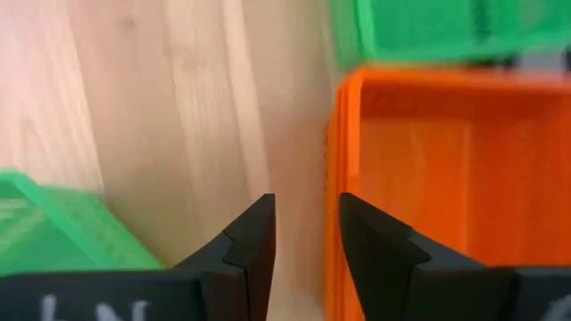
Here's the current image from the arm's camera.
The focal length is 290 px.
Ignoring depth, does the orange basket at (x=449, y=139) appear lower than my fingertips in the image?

No.

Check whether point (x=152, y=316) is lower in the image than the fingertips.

Yes.

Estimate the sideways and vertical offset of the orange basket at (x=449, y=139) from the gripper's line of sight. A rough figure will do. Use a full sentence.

To center the orange basket at (x=449, y=139) on the tool axis, the gripper moves 4 inches right and 0 inches up.

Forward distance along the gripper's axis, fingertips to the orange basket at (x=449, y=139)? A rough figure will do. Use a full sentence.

Moving straight along its axis, the tool tip reaches the level of the orange basket at (x=449, y=139) after 3 inches.

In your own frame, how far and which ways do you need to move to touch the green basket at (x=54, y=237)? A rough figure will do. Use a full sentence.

My fingers reach the green basket at (x=54, y=237) once I move 6 inches left, 2 inches down and 2 inches forward.

